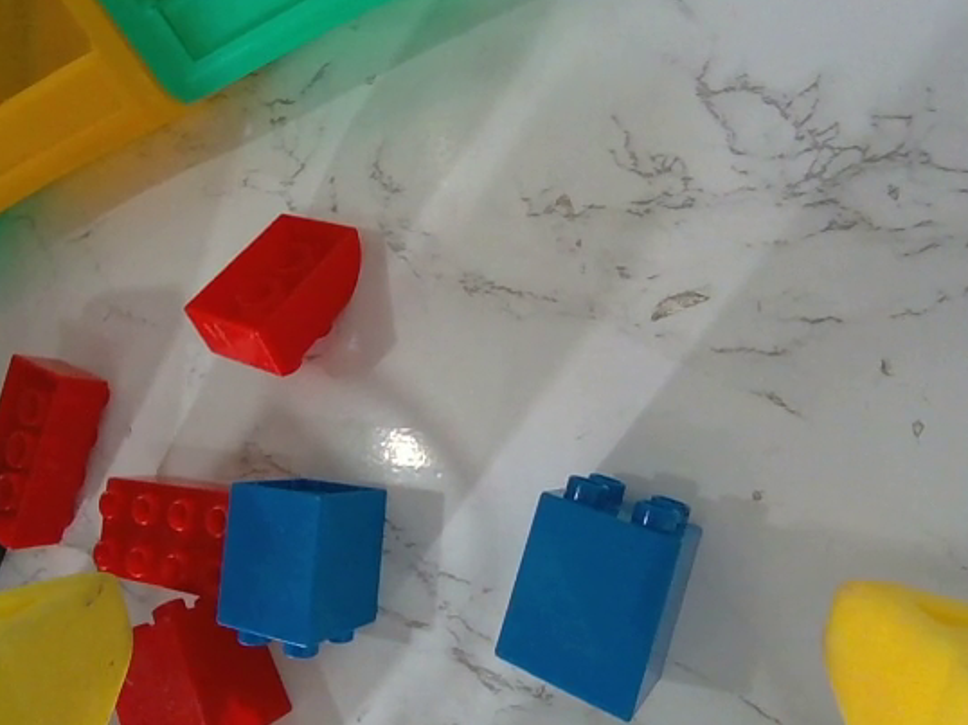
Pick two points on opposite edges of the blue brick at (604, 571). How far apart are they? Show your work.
True size ≈ 4.8 cm
Edge pixels: (569, 694), (624, 504)
Size in the image = √((624 − 569)² + (694 − 504)²) = 198 px
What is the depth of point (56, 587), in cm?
8.4
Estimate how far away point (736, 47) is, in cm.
18.3
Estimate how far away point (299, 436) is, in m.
0.23
